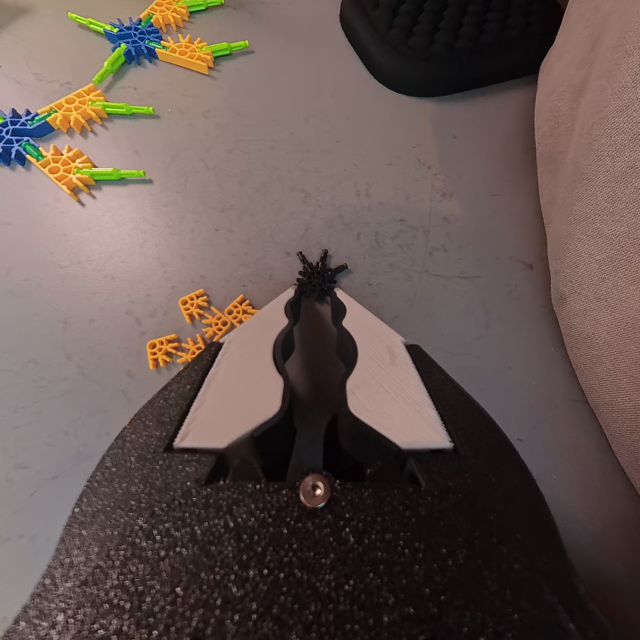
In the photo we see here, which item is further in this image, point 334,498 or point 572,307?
point 572,307

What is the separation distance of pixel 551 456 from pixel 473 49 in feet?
0.905

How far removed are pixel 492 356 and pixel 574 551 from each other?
0.099 metres

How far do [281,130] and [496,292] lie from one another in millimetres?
179

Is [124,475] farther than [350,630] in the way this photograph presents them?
Yes

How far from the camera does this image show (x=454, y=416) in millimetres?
71

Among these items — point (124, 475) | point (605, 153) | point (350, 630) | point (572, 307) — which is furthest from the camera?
point (572, 307)

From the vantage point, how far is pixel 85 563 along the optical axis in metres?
0.046

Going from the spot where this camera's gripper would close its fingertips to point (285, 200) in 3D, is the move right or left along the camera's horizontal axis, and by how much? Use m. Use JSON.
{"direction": "left", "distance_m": 0.022}

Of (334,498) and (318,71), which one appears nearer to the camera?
(334,498)

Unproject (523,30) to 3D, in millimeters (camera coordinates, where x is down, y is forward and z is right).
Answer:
(-222, 206, 157)

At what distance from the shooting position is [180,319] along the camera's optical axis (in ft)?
0.476

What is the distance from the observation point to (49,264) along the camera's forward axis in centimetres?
14.6

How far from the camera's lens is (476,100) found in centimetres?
21.1

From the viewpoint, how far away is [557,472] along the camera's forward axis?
14.1 cm

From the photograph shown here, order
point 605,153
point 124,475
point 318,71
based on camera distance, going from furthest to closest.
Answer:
point 318,71
point 605,153
point 124,475

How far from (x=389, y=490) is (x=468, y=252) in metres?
0.165

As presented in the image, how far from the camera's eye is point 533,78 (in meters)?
0.224

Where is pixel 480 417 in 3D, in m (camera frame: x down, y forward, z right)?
(0.026, 0.071, 0.042)

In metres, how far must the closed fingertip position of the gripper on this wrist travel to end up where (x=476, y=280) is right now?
0.100

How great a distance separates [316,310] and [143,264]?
0.330 feet

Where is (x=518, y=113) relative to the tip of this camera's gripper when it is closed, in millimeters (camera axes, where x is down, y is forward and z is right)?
(-148, 58, 156)

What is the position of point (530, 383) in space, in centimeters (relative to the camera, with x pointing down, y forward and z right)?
(3.6, 15.3, 12.0)

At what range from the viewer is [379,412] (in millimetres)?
72

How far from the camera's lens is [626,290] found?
0.133m

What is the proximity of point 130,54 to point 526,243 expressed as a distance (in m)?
0.300

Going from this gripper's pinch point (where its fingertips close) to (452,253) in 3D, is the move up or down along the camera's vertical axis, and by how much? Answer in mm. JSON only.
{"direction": "up", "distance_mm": 28}
